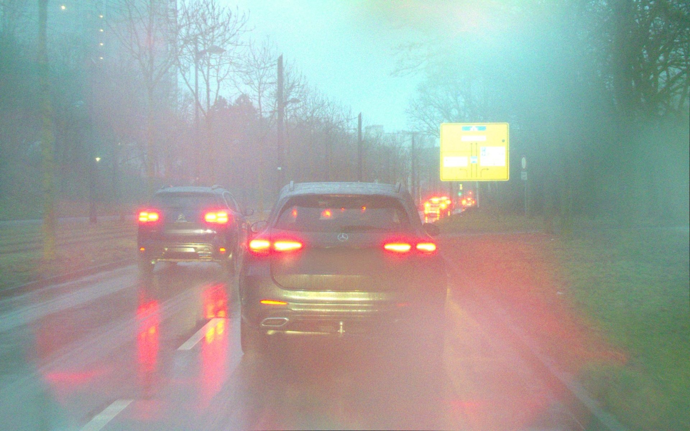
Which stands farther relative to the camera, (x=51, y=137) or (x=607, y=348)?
(x=51, y=137)

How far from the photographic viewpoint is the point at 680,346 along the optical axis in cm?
1097

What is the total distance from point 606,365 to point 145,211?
13735 millimetres

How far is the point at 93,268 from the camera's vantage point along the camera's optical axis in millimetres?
22251

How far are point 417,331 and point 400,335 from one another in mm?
142

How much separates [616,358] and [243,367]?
3.10 m

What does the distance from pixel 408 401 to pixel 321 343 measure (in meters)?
0.86

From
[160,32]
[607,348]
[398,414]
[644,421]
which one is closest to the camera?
[644,421]

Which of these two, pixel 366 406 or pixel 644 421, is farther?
pixel 366 406

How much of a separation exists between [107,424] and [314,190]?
2893 millimetres

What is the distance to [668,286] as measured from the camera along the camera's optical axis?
1825cm

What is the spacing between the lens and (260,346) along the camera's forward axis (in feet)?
33.2

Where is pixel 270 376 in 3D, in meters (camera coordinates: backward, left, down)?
(-10.00, 0.59, 1.33)

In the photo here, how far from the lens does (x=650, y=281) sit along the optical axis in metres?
19.6

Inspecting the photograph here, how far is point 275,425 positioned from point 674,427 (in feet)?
12.2

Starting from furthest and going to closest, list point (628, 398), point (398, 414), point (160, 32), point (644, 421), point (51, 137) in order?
point (160, 32) → point (51, 137) → point (398, 414) → point (628, 398) → point (644, 421)

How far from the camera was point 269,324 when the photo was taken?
1012 centimetres

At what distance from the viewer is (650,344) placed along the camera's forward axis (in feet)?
37.0

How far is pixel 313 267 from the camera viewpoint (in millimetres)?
10135

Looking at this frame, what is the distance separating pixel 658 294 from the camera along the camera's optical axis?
55.8 ft

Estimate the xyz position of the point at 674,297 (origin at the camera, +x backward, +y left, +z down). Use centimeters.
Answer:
(-1660, -446, 116)

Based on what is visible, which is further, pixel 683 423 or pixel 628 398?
pixel 628 398

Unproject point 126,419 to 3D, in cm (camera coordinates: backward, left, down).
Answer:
(-827, 145, 139)
